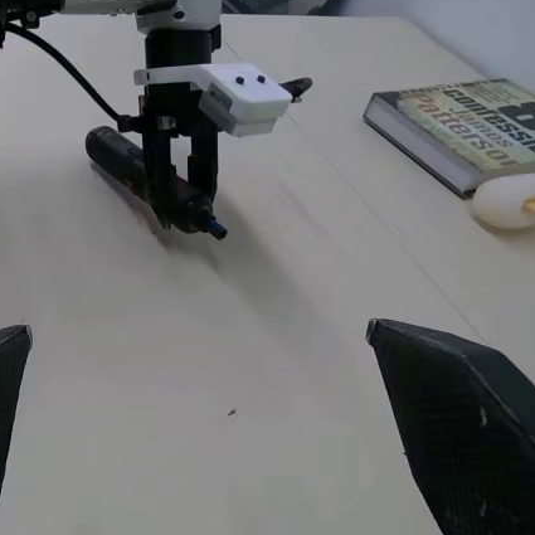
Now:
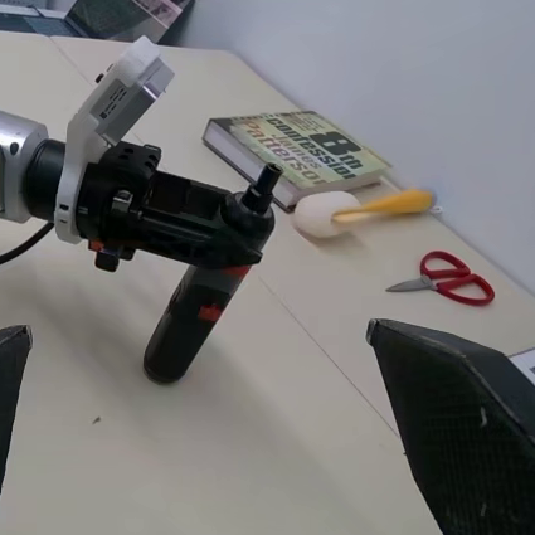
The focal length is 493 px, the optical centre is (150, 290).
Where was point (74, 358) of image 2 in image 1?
[214, 344]
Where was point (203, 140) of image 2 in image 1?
[364, 118]
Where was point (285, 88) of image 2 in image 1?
[468, 55]
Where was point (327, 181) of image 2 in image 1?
[520, 162]
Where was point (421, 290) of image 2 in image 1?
out of view
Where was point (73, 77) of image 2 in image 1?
[225, 56]
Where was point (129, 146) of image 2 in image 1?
moved
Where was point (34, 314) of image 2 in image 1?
[176, 296]
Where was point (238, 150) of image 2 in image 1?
[406, 128]
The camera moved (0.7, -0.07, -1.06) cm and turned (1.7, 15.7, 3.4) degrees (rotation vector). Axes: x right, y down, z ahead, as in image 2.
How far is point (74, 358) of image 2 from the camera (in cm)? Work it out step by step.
Match in image 1: (214, 344)
Lens distortion: small
With the camera's turn undone = (214, 344) rotated by (-1.7, -15.7, -3.4) degrees = (82, 359)
Disparity in x = 82 - 74 = 8 px, too small to triangulate
Depth by eye ≈ 35.6 cm
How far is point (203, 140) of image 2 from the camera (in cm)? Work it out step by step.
Match in image 1: (364, 118)
Lens distortion: small
With the camera's turn undone = (364, 118) rotated by (-1.7, -15.7, -3.4) degrees = (207, 138)
Disparity in x = 207 - 203 = 4 px, too small to triangulate
Depth by eye ≈ 66.6 cm
